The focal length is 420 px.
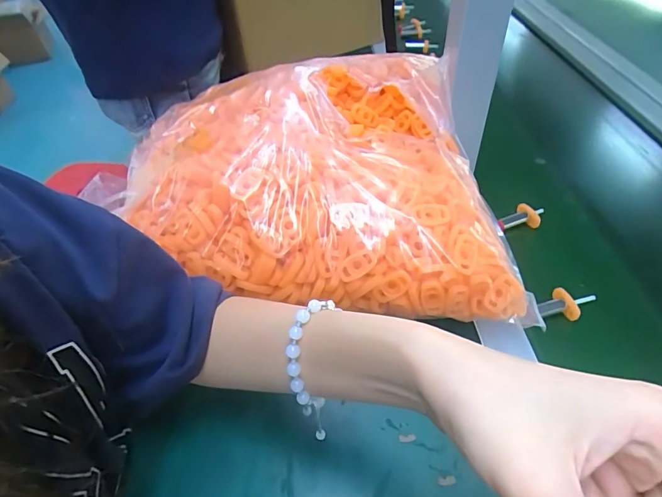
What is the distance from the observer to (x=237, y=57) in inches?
29.53

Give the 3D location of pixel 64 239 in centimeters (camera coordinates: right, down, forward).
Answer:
(-14.9, -0.5, 23.5)

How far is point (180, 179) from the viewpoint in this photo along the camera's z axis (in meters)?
0.354

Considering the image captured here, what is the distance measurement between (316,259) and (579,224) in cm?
30.3

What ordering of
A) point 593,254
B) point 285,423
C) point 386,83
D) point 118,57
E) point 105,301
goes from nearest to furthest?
point 105,301 < point 285,423 < point 386,83 < point 593,254 < point 118,57

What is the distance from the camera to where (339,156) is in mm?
359

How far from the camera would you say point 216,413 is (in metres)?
0.337

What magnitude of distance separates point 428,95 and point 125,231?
0.317 metres

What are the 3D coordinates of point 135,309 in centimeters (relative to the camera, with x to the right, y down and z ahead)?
(-12.3, 3.8, 26.4)

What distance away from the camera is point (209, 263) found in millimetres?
340

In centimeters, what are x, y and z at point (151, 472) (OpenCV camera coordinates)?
(-13.8, 17.3, 32.4)

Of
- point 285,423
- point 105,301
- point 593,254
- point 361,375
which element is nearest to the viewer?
point 361,375

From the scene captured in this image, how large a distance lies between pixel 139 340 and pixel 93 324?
4.1cm

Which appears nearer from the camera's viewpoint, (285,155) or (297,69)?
(285,155)

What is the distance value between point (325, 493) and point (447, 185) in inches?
10.06

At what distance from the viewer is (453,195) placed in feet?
1.131

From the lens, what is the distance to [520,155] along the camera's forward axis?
105.4 centimetres

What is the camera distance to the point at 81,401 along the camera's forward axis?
0.243 meters

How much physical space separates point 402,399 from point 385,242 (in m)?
0.151

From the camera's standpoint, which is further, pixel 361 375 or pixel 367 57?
pixel 367 57

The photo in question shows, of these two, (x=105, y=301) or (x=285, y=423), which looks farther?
(x=285, y=423)

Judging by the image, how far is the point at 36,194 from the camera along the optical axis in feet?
0.759

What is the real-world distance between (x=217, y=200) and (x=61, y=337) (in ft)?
0.494
